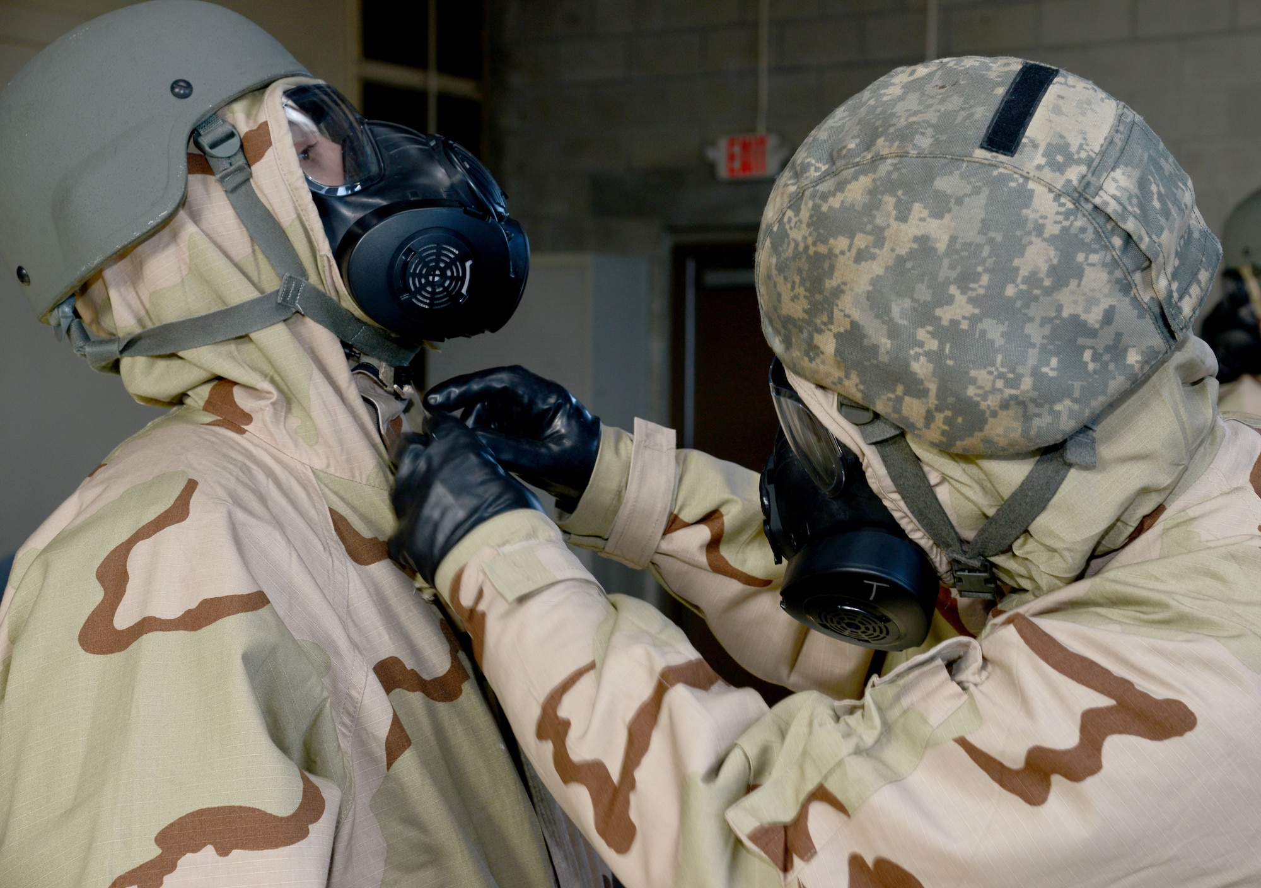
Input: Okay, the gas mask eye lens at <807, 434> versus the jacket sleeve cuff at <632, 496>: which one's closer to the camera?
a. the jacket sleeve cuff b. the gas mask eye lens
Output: b.
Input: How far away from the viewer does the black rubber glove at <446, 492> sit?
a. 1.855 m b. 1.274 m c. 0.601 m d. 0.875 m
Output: d.
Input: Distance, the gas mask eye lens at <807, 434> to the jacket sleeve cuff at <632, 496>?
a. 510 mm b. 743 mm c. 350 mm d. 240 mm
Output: d.
